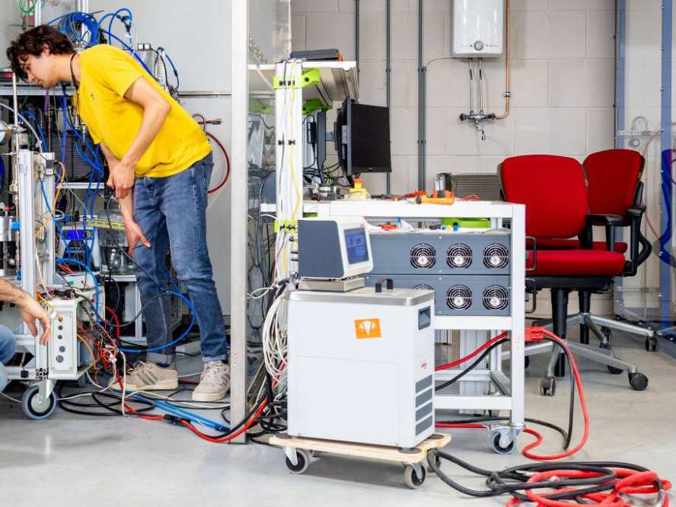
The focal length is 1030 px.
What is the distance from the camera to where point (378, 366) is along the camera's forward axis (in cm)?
286

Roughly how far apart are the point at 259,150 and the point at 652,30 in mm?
2872

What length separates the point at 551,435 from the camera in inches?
141

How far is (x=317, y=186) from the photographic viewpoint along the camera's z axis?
13.4 ft

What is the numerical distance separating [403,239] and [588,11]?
3.72m

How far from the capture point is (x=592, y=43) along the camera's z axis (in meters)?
6.54

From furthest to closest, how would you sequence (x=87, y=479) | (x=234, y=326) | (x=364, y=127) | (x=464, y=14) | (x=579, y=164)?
(x=464, y=14) → (x=579, y=164) → (x=364, y=127) → (x=234, y=326) → (x=87, y=479)

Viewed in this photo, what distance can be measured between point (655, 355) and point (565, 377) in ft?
2.82

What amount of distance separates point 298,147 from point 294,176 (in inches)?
4.0

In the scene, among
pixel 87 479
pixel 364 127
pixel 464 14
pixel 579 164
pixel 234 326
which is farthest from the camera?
pixel 464 14

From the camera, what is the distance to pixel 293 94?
3507 mm

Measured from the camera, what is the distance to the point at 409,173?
6.46 m

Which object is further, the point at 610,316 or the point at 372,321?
the point at 610,316

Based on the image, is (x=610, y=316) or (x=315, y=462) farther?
(x=610, y=316)

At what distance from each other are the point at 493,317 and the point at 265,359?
0.74 meters

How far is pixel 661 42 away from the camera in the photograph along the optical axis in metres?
5.93

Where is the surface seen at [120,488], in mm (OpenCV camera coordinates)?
(-579, 630, 2711)

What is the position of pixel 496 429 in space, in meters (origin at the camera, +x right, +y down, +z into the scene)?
(0.47, 0.54, 3.27)

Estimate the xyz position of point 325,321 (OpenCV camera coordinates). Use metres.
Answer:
(-0.04, 0.19, 2.88)

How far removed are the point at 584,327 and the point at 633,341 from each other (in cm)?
74

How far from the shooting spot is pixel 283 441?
2.90 meters

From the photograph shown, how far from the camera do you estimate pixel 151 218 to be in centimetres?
394

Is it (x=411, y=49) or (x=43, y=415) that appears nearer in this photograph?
(x=43, y=415)
